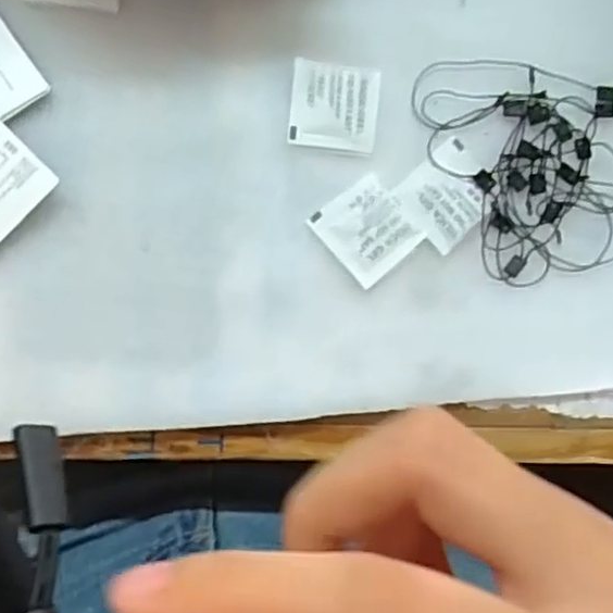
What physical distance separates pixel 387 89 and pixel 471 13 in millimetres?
58

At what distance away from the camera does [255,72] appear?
1.146 feet

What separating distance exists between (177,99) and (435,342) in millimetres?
164

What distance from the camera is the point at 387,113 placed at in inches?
14.03

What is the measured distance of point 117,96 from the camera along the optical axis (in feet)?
1.116

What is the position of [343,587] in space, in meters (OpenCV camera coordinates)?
(0.006, 0.045, 0.118)

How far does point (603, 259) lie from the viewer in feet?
1.210

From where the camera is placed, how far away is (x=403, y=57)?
0.359 meters

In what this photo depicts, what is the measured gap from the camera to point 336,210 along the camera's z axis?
13.77 inches

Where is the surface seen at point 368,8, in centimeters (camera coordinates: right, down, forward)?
(2.9, -14.0, 35.6)

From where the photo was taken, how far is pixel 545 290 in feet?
1.190

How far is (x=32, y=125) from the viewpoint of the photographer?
1.092ft

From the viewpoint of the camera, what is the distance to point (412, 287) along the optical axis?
13.87 inches

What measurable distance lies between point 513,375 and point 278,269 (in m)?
0.125

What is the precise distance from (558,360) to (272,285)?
145 millimetres

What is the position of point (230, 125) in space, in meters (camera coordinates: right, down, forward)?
(-0.035, -0.083, 0.346)

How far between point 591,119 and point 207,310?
21.0cm
